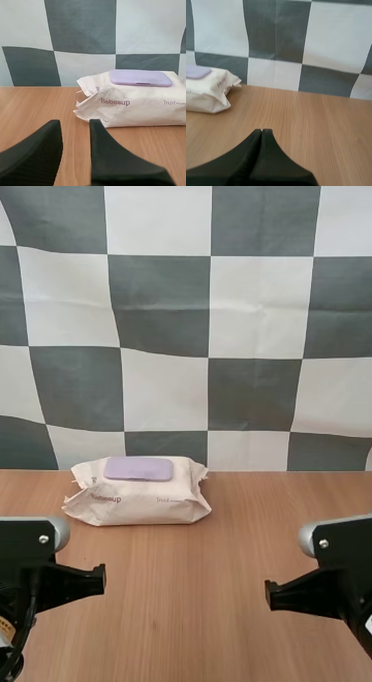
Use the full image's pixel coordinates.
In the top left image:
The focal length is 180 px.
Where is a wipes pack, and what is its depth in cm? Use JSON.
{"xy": [141, 108], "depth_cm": 29.7}
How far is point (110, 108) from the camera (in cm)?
30.5
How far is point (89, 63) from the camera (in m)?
0.439
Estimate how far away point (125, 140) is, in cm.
30.4
